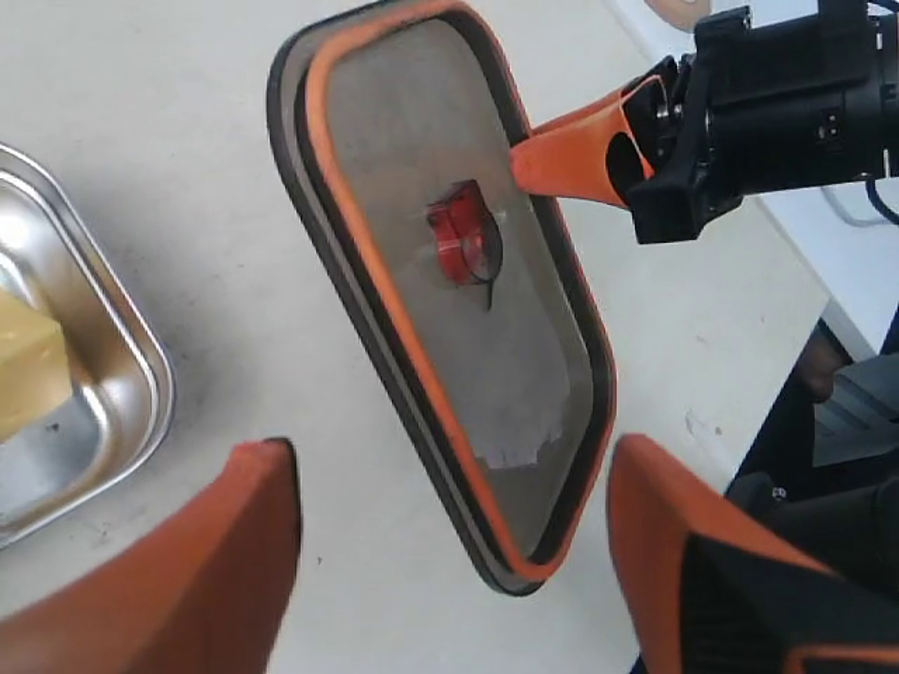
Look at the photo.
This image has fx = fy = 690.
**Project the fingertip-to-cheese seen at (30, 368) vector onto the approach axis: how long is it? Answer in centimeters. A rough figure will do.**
14 centimeters

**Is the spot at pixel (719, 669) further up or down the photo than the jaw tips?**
Down

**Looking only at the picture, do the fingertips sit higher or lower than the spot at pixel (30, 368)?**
Lower

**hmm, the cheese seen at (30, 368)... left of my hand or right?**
Left

